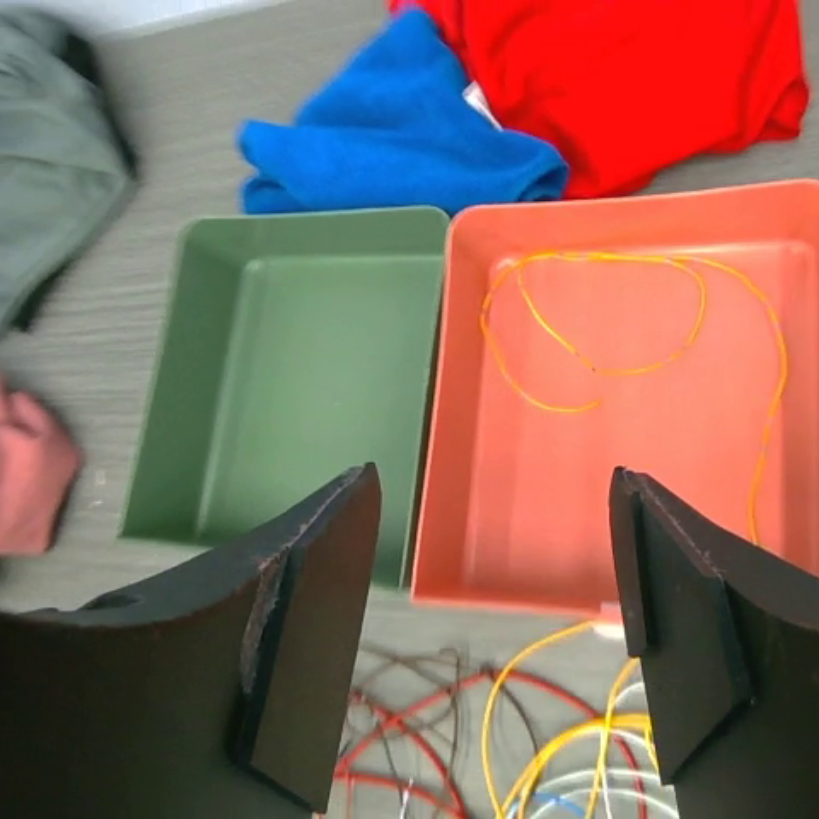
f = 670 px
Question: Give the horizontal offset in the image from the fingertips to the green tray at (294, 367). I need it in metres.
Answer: 0.136 m to the left.

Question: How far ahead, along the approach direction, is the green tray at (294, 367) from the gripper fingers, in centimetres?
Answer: 21.3 cm.

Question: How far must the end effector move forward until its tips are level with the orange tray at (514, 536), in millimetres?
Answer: 97 mm.

